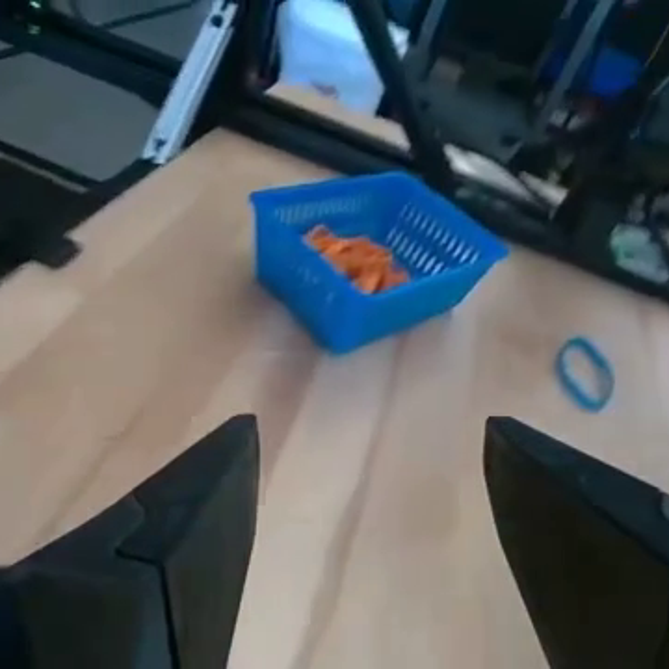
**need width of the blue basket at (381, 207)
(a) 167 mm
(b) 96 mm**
(a) 167 mm

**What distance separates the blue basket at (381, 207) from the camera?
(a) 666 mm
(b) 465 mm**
(b) 465 mm

